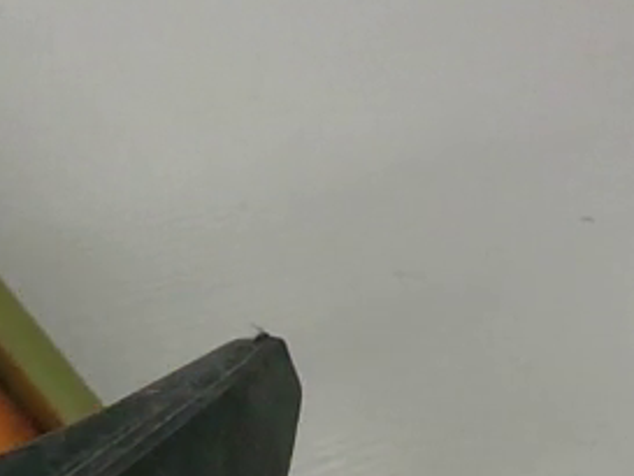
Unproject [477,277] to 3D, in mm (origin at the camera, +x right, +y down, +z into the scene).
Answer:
(70, 17, 437)

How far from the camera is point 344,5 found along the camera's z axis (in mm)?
483

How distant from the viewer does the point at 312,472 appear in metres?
0.402

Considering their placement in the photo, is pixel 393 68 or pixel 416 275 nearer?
pixel 416 275

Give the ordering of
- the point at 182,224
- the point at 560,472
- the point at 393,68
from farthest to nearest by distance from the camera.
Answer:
the point at 393,68
the point at 182,224
the point at 560,472

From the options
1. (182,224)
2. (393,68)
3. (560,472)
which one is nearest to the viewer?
(560,472)

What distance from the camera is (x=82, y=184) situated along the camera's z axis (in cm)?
44.0

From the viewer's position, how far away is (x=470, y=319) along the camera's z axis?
1.410 ft

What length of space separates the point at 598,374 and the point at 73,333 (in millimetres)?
211

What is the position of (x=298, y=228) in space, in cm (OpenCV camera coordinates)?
(-0.6, -0.4, 44.0)

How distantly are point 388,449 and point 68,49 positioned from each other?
0.216 m

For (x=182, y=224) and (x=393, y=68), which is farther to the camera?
(x=393, y=68)

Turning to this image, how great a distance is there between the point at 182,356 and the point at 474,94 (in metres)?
0.177

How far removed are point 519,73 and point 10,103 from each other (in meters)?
0.219

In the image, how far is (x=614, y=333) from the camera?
1.416 feet

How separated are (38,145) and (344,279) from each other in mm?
133

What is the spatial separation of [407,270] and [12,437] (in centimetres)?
19.8

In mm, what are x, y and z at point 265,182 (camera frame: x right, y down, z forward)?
(-19, -23, 447)

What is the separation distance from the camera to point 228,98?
0.460m

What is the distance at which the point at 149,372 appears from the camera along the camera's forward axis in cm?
41.3

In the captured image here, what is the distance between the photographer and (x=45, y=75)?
457mm

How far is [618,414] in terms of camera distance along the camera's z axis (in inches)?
16.44
